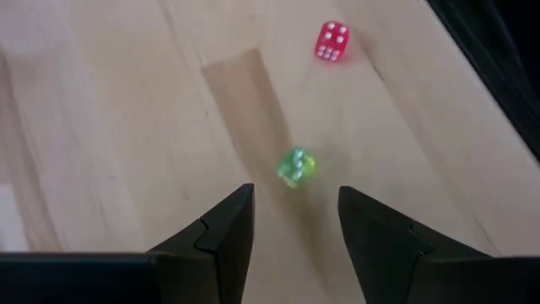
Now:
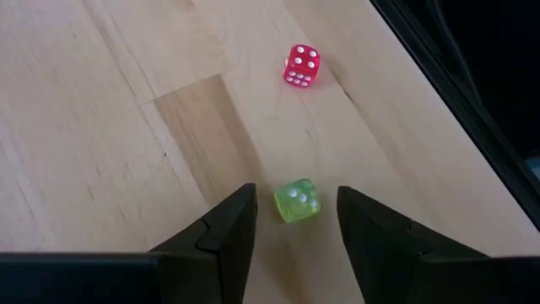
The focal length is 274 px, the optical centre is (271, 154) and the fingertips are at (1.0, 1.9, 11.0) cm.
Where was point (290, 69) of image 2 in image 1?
[320, 44]
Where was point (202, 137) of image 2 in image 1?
[238, 102]
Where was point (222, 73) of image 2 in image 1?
[259, 47]
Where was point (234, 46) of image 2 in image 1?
[272, 23]
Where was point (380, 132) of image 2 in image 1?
[405, 107]
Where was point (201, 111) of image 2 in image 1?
[239, 81]
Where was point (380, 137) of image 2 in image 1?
[405, 112]
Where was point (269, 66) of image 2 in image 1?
[303, 40]
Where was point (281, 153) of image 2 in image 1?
[307, 121]
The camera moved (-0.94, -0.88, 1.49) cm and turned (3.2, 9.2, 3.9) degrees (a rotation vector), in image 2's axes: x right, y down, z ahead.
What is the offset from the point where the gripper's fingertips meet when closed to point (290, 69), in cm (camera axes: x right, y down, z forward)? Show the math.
Match in image 1: (320, 44)
Lens distortion: small
With the camera's turn undone = (320, 44) rotated by (-3.2, -9.2, -3.9) degrees = (268, 61)
Shift in x = 268 − 290 = -22 px
Pixels from centre = 268 − 271 = -3 px
Depth = (focal length × move right − pixels from centre × move ahead) ÷ shift = (274 × (-0.94) − (-3) × 1.49) ÷ (-22) = (-257.56 − (-4.47)) ÷ (-22) = -253.09 ÷ (-22) = 11.5 cm
Right of the camera = (x − centre x) × depth ÷ focal length = (290 − 271) × 11.5 ÷ 274 = 0.8 cm
Down from the camera = (y − centre y) × depth ÷ focal length = (69 − 154) × 11.5 ÷ 274 = -3.6 cm
Offset = (right, down, depth) − fingertips = (0.8, -3.6, 11.5) − (1.0, 1.9, 11.0) = (-0.2, -5.5, 0.5) cm
Is that point where the fingertips would close? no
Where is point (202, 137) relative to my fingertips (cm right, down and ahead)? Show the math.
Match in image 1: (238, 102)
Lens distortion: small
With the camera's turn undone = (238, 102) rotated by (-3.2, -9.2, -3.9) degrees = (190, 120)
Shift in y = 120 − 137 = -17 px
Pixels from centre = 120 − 154 = -34 px
Depth = (focal length × move down − pixels from centre × move ahead) ÷ shift = (274 × (-0.88) − (-34) × 1.49) ÷ (-17) = (-241.12 − (-50.66)) ÷ (-17) = -190.46 ÷ (-17) = 11.2 cm
Right of the camera = (x − centre x) × depth ÷ focal length = (202 − 271) × 11.2 ÷ 274 = -2.8 cm
Down from the camera = (y − centre y) × depth ÷ focal length = (137 − 154) × 11.2 ÷ 274 = -0.7 cm
Offset = (right, down, depth) − fingertips = (-2.8, -0.7, 11.2) − (1.0, 1.9, 11.0) = (-3.8, -2.6, 0.2) cm
Is that point where the fingertips would close? no
